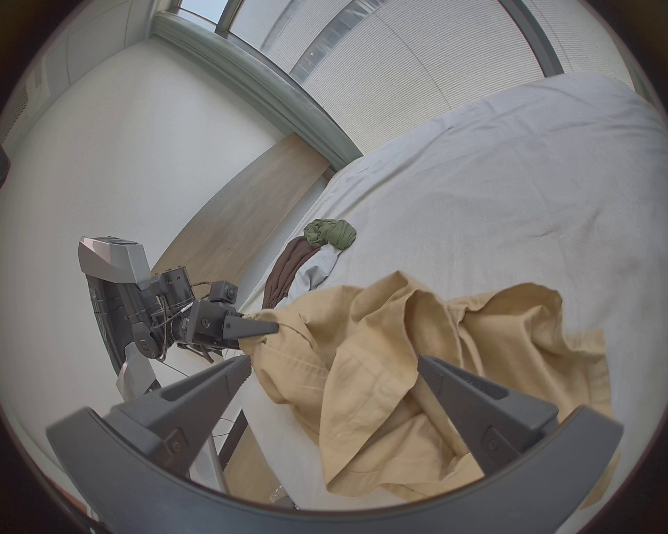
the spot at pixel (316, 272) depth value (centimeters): 46
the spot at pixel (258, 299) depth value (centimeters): 74
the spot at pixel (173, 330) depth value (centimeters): 21
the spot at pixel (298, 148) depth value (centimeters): 116
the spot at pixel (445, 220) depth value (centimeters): 29
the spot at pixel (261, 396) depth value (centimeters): 34
